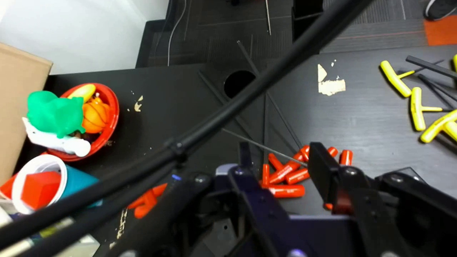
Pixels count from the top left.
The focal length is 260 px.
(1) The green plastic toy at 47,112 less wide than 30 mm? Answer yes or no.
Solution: no
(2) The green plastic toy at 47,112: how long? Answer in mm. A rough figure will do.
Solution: around 106 mm
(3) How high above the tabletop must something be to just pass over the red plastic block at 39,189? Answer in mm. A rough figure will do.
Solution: around 134 mm
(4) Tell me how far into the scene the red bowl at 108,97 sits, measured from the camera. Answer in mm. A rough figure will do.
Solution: around 560 mm
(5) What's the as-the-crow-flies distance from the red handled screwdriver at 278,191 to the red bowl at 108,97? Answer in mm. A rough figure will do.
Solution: around 402 mm
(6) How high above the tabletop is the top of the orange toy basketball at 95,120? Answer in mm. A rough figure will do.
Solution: around 86 mm
